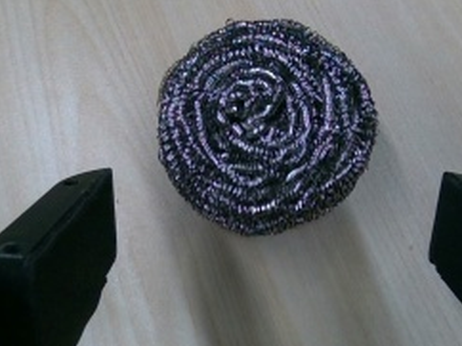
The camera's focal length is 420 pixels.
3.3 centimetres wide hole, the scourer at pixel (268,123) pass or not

no

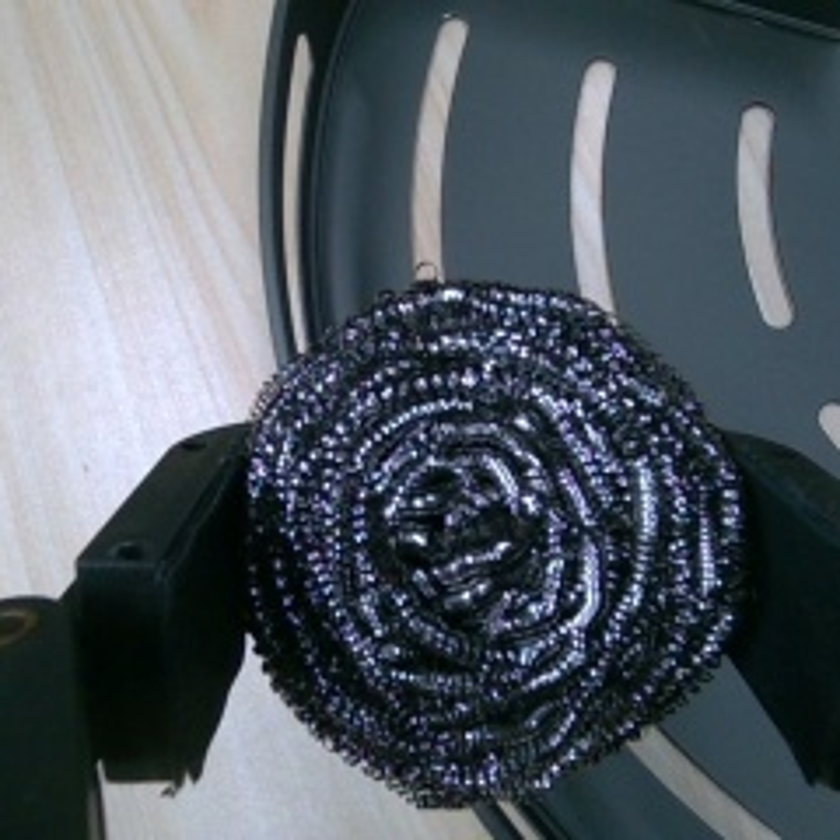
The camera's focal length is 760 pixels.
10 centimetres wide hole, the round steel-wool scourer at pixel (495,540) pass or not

yes

